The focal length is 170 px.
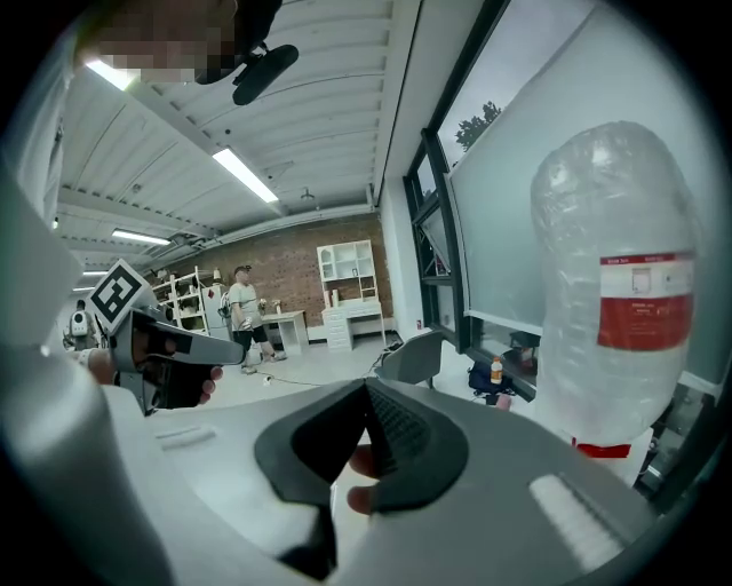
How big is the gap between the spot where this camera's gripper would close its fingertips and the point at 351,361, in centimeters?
270.9

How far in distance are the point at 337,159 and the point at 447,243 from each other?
1.97 meters

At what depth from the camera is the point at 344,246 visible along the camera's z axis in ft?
10.92

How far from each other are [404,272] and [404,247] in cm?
36.7

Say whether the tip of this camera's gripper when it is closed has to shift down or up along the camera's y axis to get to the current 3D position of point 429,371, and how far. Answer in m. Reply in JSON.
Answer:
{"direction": "down", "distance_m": 0.505}

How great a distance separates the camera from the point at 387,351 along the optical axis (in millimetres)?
2372

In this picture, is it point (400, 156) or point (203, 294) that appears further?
point (203, 294)

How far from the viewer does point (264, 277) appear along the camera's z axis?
354.4 centimetres

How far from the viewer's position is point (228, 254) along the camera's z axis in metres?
3.48

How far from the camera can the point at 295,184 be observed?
8.301ft

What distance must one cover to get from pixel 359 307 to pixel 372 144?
8.246 ft

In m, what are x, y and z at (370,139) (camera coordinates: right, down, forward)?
(0.099, -1.961, 1.764)

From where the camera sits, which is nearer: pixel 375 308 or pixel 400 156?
pixel 400 156

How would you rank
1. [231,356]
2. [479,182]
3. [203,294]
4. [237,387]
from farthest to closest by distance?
[203,294] → [237,387] → [479,182] → [231,356]

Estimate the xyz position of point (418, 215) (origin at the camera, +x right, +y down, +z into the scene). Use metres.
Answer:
(0.731, -1.002, 2.080)

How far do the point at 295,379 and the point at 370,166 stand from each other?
3406 mm

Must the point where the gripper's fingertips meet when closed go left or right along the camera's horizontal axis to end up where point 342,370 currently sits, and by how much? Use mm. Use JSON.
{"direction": "left", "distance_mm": 275}

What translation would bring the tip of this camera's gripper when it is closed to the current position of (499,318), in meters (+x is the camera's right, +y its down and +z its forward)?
(0.974, 0.135, 0.909)

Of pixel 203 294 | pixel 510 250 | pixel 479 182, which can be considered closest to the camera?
pixel 510 250

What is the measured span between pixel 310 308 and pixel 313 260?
104.0 centimetres

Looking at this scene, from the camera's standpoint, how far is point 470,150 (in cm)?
91.8

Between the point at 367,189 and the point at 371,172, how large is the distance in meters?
0.52

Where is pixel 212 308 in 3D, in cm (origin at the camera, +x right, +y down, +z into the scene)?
(-318.9, 34.7, 295.0)

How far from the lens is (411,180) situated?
2.29 m

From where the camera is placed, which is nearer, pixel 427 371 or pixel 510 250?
pixel 510 250

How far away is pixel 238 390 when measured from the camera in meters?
1.83

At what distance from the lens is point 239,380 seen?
212.3 cm
